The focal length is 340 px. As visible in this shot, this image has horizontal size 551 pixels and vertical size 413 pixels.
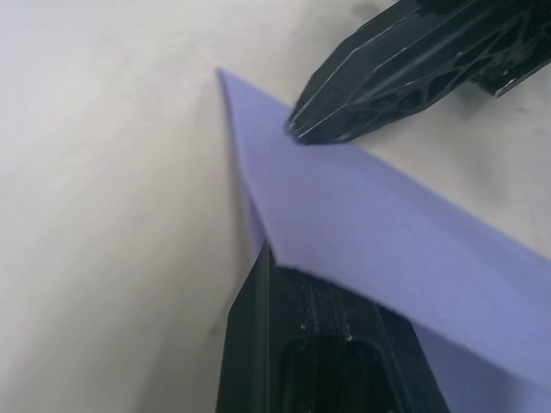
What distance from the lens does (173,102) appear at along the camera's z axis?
10.9cm

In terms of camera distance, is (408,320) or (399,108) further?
(399,108)

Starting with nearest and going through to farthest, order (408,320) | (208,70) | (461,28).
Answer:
1. (408,320)
2. (461,28)
3. (208,70)

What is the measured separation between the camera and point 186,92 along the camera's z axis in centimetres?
11.2

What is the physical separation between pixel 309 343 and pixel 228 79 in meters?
0.092

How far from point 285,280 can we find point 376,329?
0.060 ft

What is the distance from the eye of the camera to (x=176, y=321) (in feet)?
0.264

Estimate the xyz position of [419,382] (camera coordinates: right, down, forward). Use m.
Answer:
(0.023, 0.028, 0.053)

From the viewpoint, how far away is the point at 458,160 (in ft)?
0.401

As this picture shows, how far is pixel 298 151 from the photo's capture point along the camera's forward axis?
9.8 centimetres

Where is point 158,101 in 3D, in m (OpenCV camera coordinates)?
(-0.038, -0.034, 0.109)

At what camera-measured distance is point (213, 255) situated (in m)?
0.089

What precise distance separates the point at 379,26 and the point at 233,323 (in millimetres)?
86

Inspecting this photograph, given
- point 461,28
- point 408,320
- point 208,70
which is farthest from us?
point 208,70

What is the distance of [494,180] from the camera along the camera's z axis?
12.2 cm

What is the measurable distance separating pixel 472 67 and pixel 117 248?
110 mm

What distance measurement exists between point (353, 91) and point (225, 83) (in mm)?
45

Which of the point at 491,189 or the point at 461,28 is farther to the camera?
the point at 491,189

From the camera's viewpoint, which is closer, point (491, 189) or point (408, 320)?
point (408, 320)

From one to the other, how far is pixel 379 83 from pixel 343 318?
6.4 centimetres

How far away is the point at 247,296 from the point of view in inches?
2.57

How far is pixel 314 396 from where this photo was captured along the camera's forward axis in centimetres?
5.3

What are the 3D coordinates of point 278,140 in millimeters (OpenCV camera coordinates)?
(1, -19, 99)
